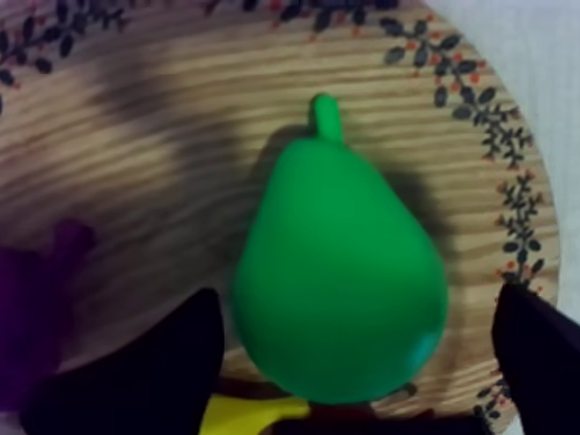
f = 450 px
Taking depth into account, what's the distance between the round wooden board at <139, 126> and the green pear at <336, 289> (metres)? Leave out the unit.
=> 0.090
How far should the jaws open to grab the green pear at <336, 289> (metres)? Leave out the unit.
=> 0.067
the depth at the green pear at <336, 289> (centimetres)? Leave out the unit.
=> 12.6
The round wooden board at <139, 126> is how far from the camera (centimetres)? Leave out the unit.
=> 14.4
